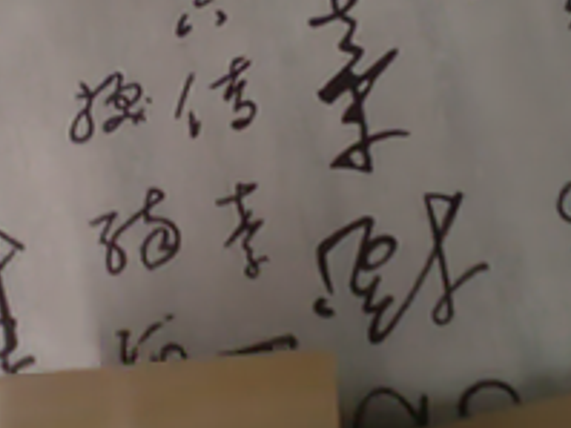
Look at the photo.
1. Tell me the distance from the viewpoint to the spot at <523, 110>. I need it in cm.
The depth of the spot at <523, 110> is 32 centimetres.
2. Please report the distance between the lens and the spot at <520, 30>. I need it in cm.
Seen from the camera, the spot at <520, 30> lies at a depth of 32 centimetres.
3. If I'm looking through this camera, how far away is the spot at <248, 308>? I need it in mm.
Looking through the camera, the spot at <248, 308> is about 313 millimetres away.
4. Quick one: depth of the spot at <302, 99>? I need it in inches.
The camera is separated from the spot at <302, 99> by 12 inches.
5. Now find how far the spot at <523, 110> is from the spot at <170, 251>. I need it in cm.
Measured in 3D, the distance from the spot at <170, 251> to the spot at <523, 110> is 9 centimetres.
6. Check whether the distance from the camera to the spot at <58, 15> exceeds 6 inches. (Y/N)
Y
